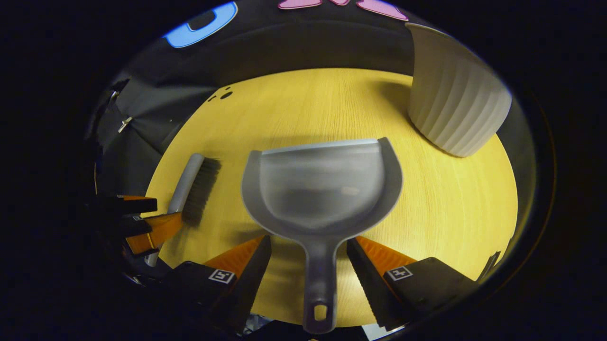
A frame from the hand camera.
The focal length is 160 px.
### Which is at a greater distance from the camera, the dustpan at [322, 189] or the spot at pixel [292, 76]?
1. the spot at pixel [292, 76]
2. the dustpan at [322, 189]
1. the spot at pixel [292, 76]

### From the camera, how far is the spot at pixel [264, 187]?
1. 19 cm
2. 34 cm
1. 19 cm

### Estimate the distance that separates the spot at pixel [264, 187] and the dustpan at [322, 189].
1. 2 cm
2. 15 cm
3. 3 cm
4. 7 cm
4. 7 cm

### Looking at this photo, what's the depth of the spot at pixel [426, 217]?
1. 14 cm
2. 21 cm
1. 14 cm

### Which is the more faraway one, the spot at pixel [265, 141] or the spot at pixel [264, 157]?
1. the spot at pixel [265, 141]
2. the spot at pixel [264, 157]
1. the spot at pixel [265, 141]

